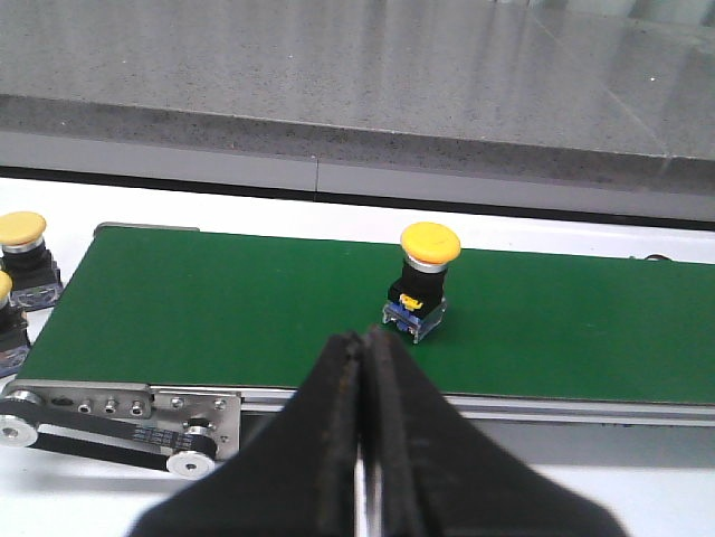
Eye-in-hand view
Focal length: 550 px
How wide should I open the fingers to get around the yellow button at (428, 241) in centimeters?
about 3.6 cm
